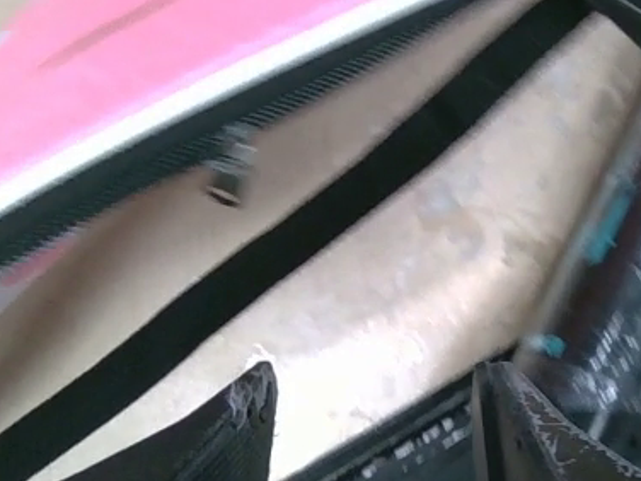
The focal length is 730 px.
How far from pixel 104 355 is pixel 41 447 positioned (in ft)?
0.135

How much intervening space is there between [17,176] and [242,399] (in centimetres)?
5.6

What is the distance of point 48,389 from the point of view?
0.993 ft

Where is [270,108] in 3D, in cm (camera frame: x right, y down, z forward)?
(-0.9, -2.5, 14.4)

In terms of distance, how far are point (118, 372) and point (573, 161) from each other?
0.847ft

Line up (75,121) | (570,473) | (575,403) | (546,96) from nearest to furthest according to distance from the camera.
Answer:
1. (570,473)
2. (75,121)
3. (575,403)
4. (546,96)

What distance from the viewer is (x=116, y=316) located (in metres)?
0.312

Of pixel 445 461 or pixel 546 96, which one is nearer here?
pixel 445 461

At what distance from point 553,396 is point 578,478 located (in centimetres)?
24.9

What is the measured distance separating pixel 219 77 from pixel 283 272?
196mm

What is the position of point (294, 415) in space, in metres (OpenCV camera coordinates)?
(-0.011, 0.079, 0.336)

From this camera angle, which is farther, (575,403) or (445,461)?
(445,461)

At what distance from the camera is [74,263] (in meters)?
0.308

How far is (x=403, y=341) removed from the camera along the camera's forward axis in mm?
357

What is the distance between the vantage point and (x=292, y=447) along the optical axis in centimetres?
33.6

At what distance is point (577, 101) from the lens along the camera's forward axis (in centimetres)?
40.0

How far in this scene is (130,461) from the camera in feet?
0.319

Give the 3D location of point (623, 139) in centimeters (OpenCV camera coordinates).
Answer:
(17.8, -6.0, 41.0)

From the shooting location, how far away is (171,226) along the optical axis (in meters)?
0.321

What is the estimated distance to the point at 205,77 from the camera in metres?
0.141

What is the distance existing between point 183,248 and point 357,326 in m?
0.088

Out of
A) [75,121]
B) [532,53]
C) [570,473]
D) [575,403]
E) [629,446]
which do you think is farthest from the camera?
[629,446]

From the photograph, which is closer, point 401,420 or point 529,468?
point 529,468
